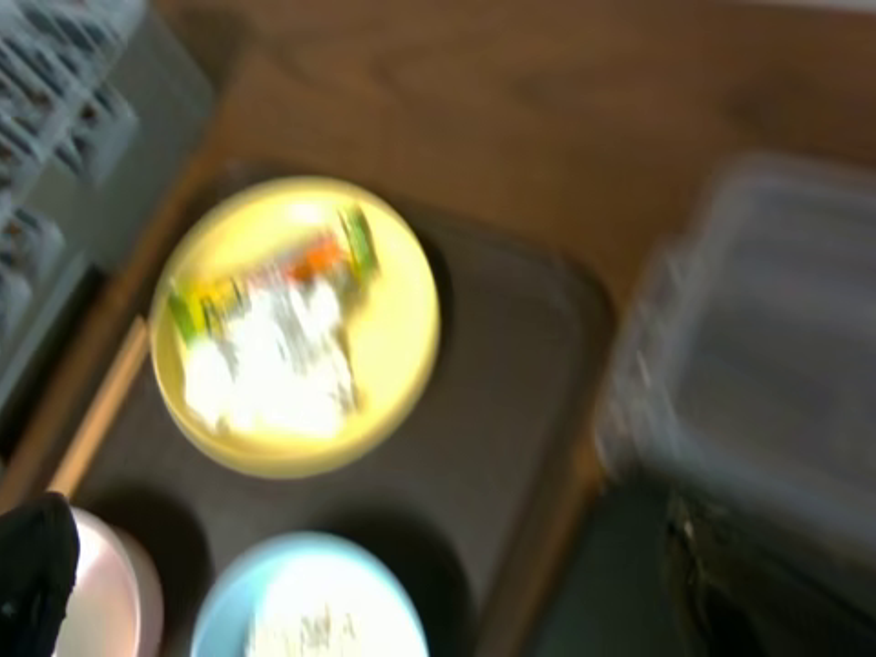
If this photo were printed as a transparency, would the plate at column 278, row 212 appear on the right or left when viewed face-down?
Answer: right
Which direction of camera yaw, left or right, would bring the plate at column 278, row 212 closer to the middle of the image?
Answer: left
